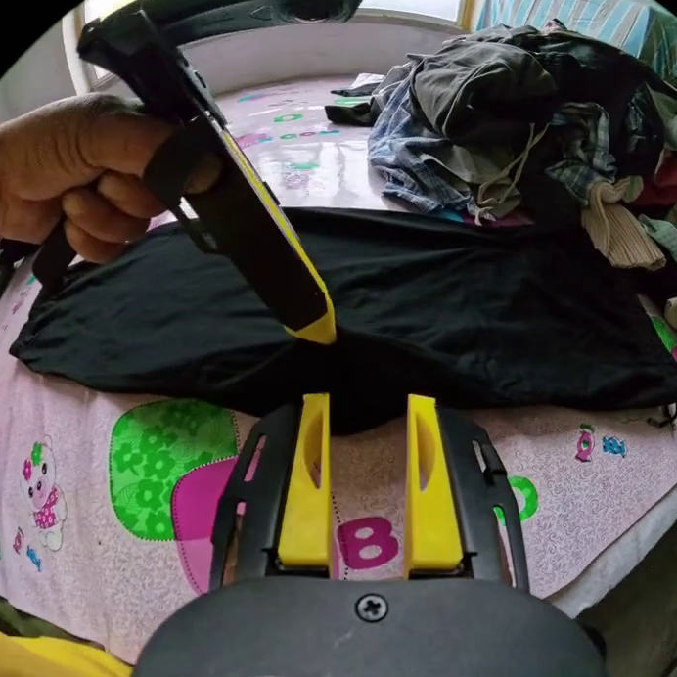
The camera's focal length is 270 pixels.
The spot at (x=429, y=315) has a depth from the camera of 234 millimetres.
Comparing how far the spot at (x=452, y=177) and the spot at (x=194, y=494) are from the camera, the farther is the spot at (x=452, y=177).
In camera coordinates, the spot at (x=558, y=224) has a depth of 313 millimetres.
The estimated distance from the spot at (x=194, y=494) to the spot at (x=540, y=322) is 343 millimetres.
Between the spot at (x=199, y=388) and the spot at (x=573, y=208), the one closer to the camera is the spot at (x=199, y=388).
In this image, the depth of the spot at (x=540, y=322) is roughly 229 millimetres.
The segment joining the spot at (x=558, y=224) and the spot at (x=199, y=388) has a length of 495 millimetres.
